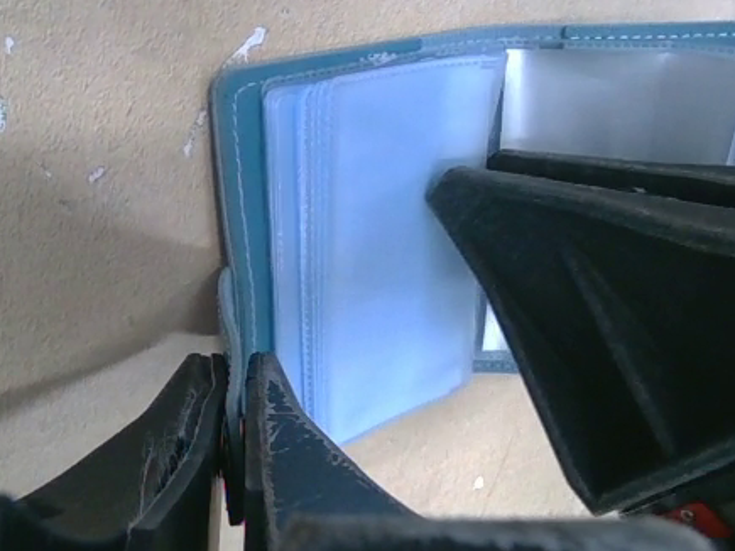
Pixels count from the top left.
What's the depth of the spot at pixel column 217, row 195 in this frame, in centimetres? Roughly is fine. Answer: 15cm
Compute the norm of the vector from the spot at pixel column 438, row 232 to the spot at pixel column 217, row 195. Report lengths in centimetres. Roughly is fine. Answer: 6cm
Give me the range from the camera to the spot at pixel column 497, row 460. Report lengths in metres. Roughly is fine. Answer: 0.27m
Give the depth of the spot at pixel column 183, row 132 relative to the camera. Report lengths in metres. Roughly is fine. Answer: 0.14m
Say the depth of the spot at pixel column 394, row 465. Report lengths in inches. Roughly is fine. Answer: 9in
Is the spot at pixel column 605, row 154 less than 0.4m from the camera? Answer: Yes
